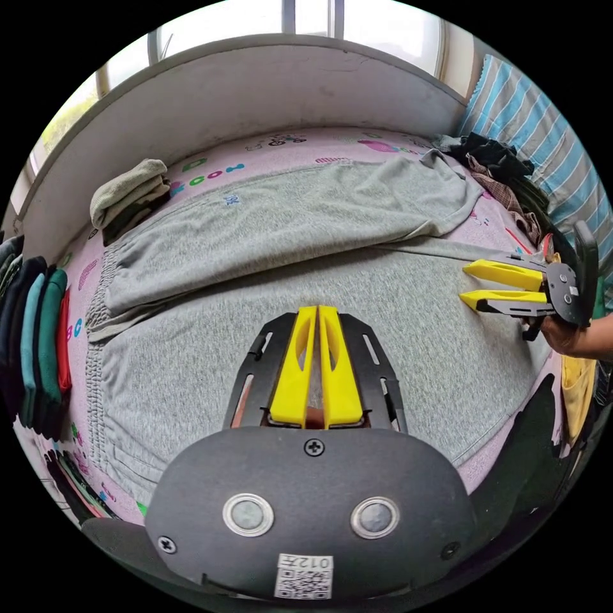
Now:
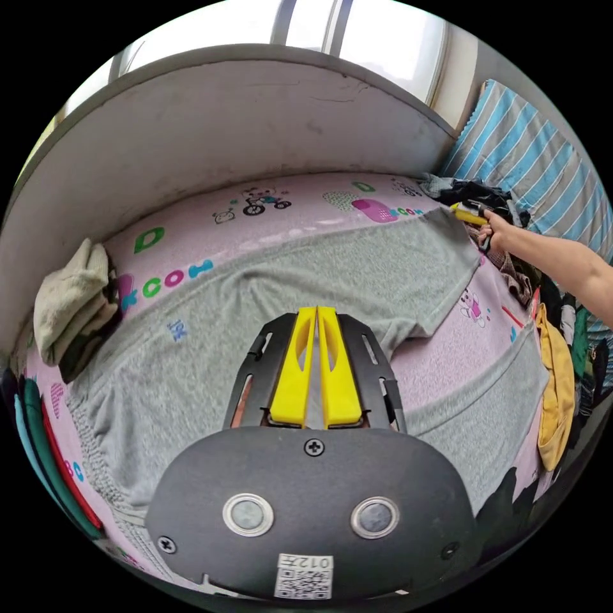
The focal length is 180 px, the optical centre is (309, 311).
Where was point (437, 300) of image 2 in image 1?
[425, 191]
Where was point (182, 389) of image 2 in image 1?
[207, 215]
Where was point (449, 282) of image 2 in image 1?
[441, 189]
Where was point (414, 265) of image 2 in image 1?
[406, 172]
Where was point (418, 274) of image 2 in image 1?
[409, 176]
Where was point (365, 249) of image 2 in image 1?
[362, 160]
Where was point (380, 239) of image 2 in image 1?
[378, 158]
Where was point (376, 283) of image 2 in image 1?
[367, 173]
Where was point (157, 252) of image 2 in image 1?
[201, 168]
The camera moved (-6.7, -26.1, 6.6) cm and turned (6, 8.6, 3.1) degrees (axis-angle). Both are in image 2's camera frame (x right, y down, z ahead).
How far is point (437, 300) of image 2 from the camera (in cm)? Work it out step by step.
In image 1: (425, 191)
Lens distortion: too large to triangulate
Estimated depth ≈ 35.7 cm
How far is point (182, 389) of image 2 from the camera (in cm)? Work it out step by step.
In image 1: (207, 215)
Lens distortion: too large to triangulate
Estimated depth ≈ 21.1 cm
